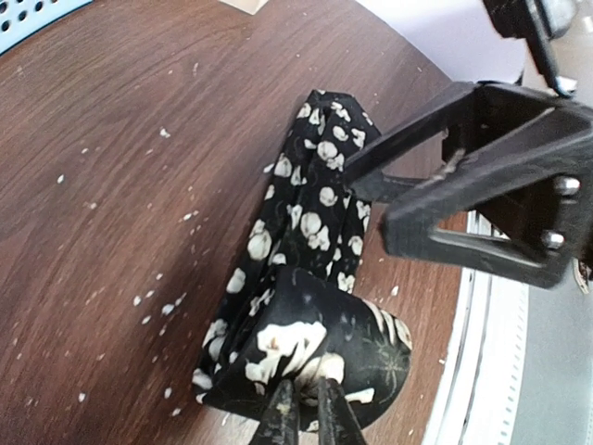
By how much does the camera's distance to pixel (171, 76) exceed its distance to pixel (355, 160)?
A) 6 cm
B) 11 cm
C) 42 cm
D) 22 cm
A) 6 cm
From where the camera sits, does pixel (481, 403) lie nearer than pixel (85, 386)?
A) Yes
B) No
B) No
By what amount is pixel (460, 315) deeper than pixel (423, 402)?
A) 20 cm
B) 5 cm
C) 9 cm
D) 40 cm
B) 5 cm
